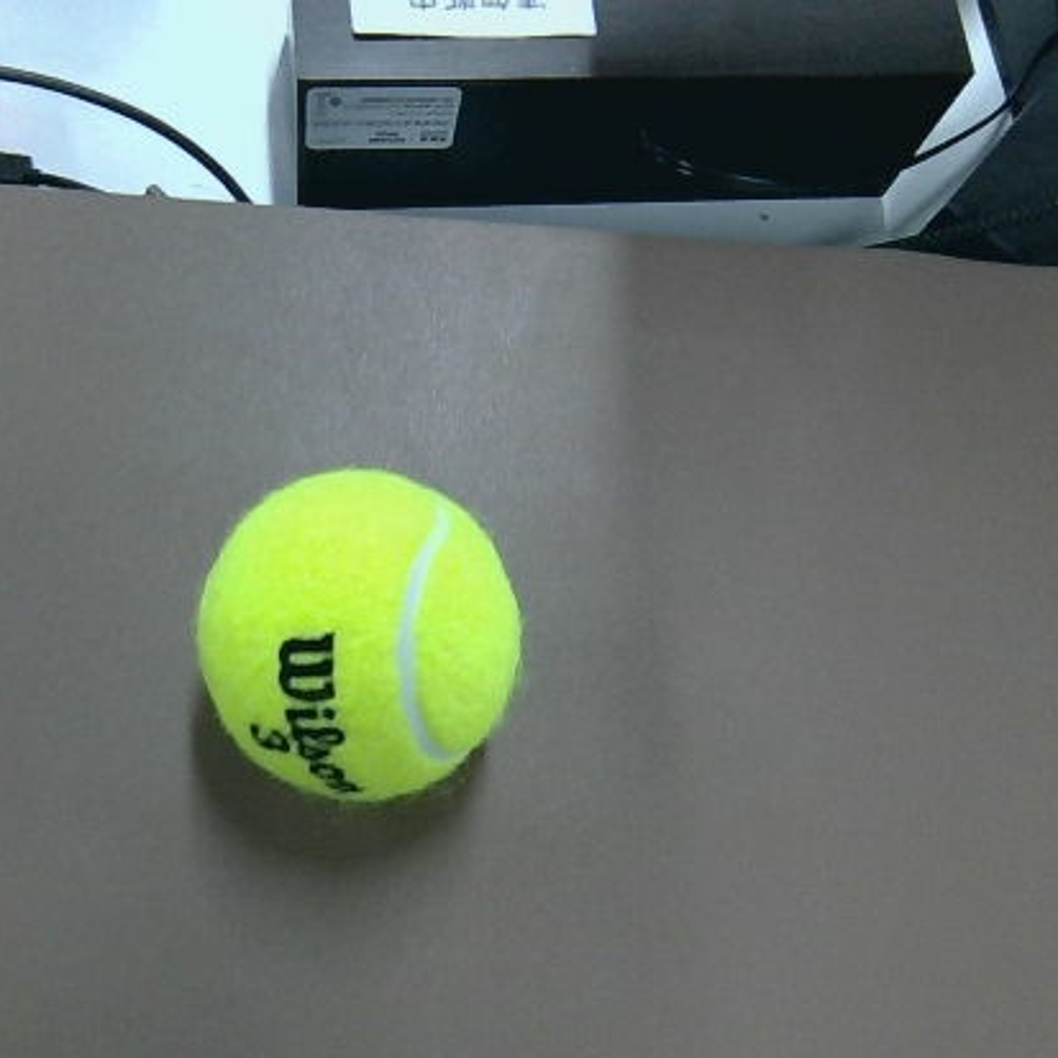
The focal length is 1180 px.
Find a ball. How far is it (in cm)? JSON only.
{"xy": [357, 626], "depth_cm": 22.2}
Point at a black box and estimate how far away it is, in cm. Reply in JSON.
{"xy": [703, 101], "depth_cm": 39.0}
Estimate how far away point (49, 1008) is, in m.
0.256
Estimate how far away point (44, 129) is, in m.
0.434
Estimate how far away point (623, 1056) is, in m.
0.265
